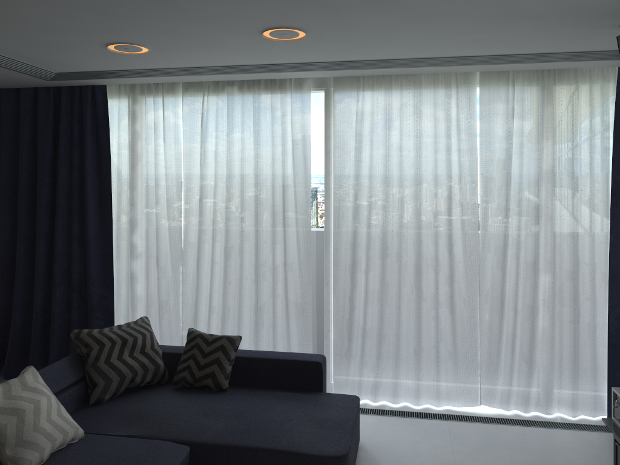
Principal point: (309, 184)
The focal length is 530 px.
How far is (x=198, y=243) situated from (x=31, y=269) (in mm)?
1584

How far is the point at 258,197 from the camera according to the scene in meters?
4.35

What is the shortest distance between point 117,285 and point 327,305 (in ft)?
5.96

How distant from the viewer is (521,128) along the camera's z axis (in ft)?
13.1

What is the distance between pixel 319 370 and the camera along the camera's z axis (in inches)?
143

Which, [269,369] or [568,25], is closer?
[568,25]

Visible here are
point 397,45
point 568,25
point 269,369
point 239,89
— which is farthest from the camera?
point 239,89

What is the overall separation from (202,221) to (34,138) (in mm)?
1716

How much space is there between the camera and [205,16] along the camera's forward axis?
2.71 metres

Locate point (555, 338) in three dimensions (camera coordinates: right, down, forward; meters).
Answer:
(1.81, 1.13, 3.94)

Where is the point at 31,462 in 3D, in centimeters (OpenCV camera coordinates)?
(-132, 131, 252)

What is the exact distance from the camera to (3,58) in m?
3.58

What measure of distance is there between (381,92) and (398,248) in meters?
1.23

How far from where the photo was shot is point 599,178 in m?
3.93

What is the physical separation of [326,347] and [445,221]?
1406 mm

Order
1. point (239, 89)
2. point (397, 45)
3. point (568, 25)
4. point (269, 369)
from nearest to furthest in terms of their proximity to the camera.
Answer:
point (568, 25)
point (397, 45)
point (269, 369)
point (239, 89)

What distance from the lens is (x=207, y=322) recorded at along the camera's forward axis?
4453 millimetres

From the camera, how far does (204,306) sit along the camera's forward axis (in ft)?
14.7

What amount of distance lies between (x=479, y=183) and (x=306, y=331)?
6.00 ft

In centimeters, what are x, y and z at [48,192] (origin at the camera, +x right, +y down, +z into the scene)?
(-226, 7, 464)

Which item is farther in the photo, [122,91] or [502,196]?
[122,91]

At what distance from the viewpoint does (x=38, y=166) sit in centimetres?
462

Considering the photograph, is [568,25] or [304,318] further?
[304,318]
